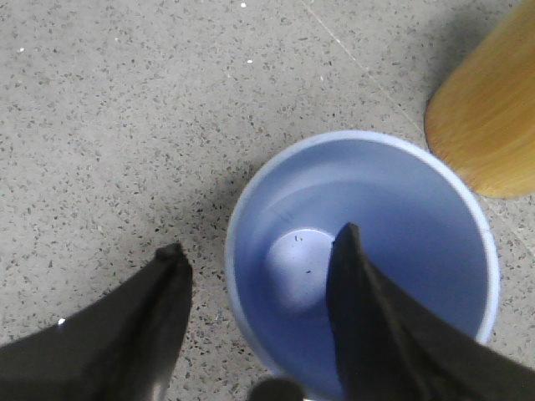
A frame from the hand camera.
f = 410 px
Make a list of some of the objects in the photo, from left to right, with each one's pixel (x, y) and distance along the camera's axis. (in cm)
blue plastic cup: [418, 221], 14.2 cm
brown wooden cylinder: [481, 121], 19.2 cm

